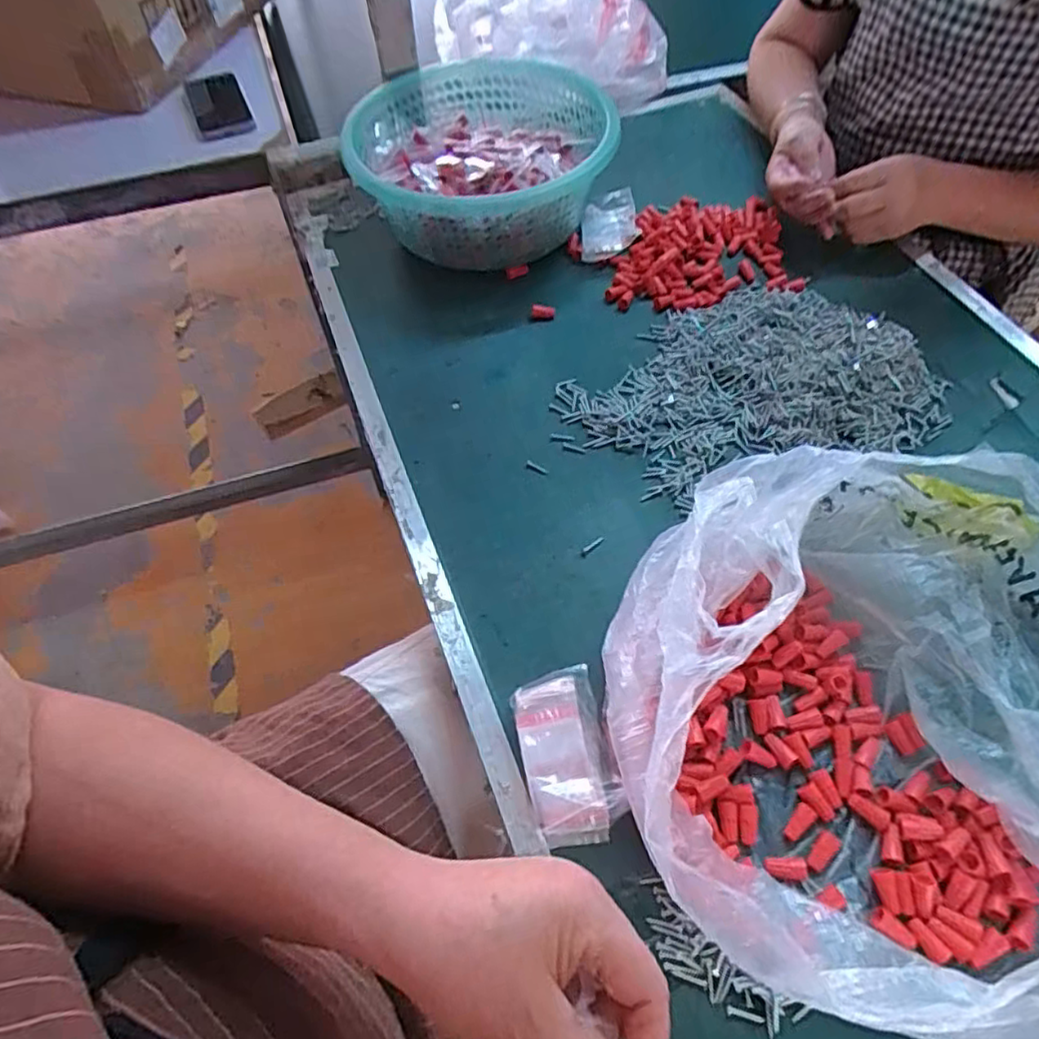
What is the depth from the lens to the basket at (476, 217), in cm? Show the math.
Edge pixels: (338, 147), (618, 145)
True size across the view ≈ 30.6 cm
Apparent size = √((618 − 338)² + (147 − 145)²) = 280 px
Focal length ≈ 650 px
Depth = focal length × true size ÷ apparent size = 650 × 30.6 ÷ 280 = 71.0 cm
